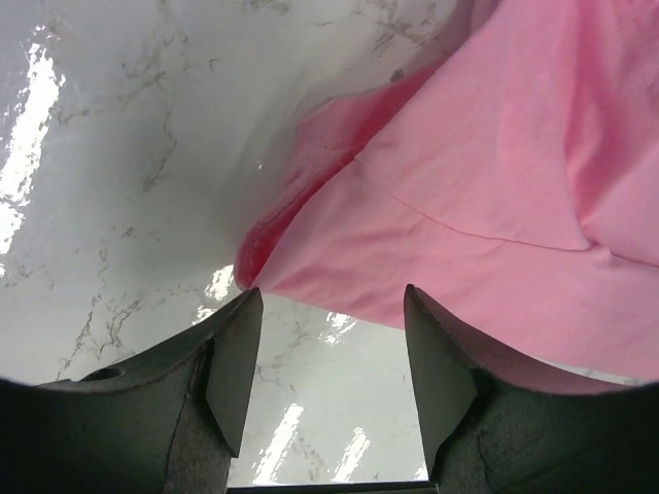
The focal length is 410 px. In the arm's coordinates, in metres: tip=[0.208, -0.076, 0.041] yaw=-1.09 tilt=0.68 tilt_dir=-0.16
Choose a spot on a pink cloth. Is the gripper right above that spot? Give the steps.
Pink cloth: at (490, 180)
Where the gripper would land: (301, 271)
Gap right in the image ≈ 0.092 m
Gap up in the image ≈ 0.033 m
Image right, in the arm's axes = (cos(yaw), sin(yaw)) = (cos(-1.09), sin(-1.09)) = (0.462, -0.887)
Image up, in the arm's axes = (-sin(yaw), cos(yaw)) = (0.887, 0.462)
Move = gap right * image right + gap up * image up = 0.092 * (0.462, -0.887) + 0.033 * (0.887, 0.462) = (0.072, -0.066) m
Target = tip + move = (0.208, -0.076) + (0.072, -0.066) = (0.280, -0.142) m
Distance to move = sqrt(0.072^2 + (-0.066)^2) = 0.098 m
Lined up (within 0.02 m)? 0.098 >= 0.02, so no
